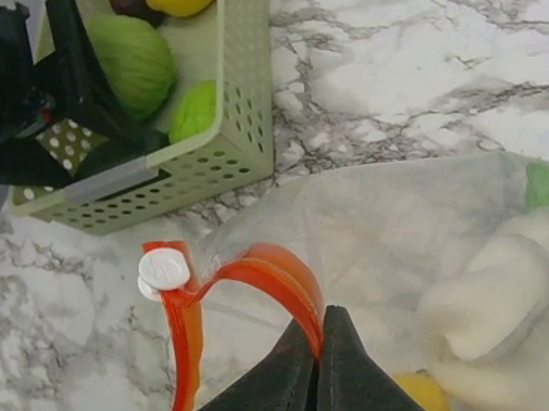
The range from the camera to the point at column 302, row 221 is 43.3 cm.
The point at column 364, row 29 sits 47.9 cm from the camera.
Taking depth into account, the point at column 364, row 29 and the point at column 227, row 103 are 14.0 cm apart.
A straight line from the point at column 360, row 97 to the point at column 302, row 221 would be 10.7 cm long.
The estimated depth of the point at column 361, row 234 from the camera is 40.1 cm.
Seen from the camera, the point at column 227, row 103 lies at a depth of 42.1 cm.
